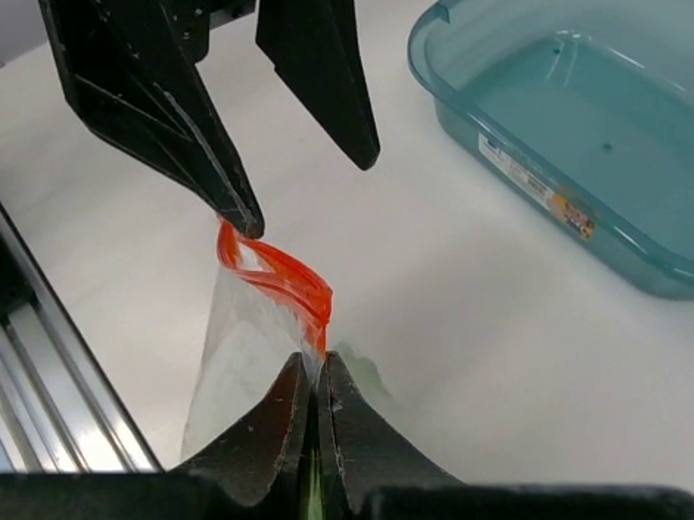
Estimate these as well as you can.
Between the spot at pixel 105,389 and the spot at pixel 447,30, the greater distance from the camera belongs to the spot at pixel 447,30.
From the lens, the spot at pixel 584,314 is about 46 cm away.
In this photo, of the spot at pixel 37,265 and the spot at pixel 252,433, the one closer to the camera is the spot at pixel 252,433.
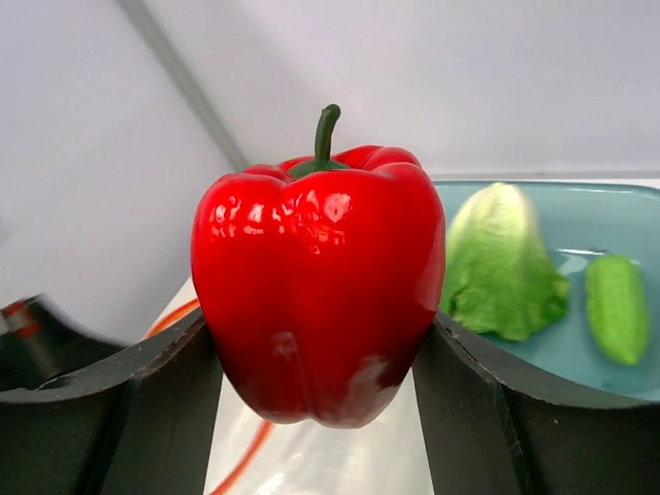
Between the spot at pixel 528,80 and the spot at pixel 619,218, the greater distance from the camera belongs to the spot at pixel 528,80.
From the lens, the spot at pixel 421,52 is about 55 cm away.
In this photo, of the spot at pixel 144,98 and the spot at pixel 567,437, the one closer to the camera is the spot at pixel 567,437.
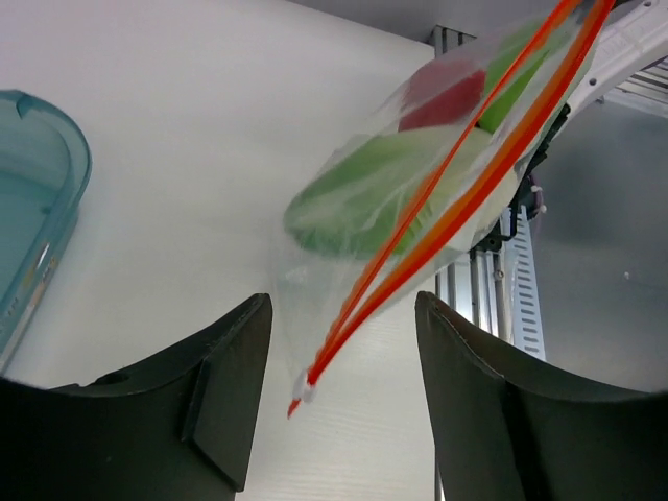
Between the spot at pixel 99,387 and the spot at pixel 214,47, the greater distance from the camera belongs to the spot at pixel 214,47.
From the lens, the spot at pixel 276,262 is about 42 cm away.
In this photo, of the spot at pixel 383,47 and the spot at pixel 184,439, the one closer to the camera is the spot at pixel 184,439.
